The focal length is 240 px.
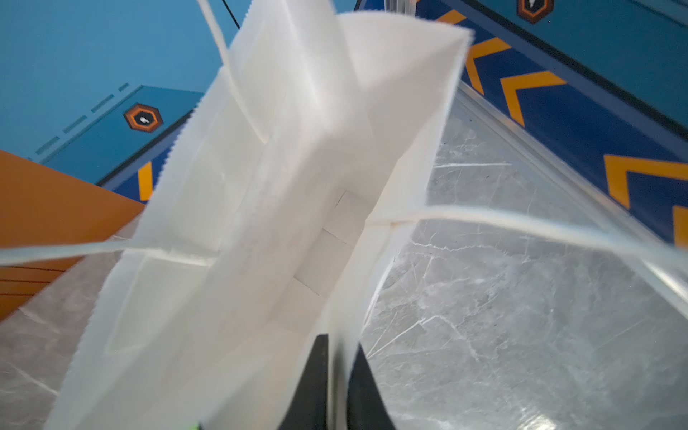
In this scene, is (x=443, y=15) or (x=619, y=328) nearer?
(x=619, y=328)

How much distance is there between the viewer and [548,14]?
10.88 inches

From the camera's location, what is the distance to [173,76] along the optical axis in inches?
13.51

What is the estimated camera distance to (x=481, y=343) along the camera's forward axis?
28.1 cm

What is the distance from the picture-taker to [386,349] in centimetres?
29.9

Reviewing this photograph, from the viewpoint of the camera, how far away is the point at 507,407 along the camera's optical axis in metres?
0.259

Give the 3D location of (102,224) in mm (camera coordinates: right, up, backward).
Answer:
(-430, -29, -445)

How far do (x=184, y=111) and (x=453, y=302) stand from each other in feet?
1.540

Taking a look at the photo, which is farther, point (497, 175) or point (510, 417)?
point (497, 175)

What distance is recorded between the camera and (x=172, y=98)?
362 mm

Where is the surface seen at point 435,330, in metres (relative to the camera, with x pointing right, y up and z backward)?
(0.121, -0.140, -0.294)

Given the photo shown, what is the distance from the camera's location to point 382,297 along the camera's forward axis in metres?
0.318

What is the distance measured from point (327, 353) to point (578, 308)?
1.111ft

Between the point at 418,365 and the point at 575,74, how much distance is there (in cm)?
37.6

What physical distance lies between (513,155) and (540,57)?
0.381ft

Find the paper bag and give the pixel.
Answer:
(283, 186)

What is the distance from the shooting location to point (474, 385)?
271 mm

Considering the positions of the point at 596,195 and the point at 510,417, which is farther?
the point at 596,195
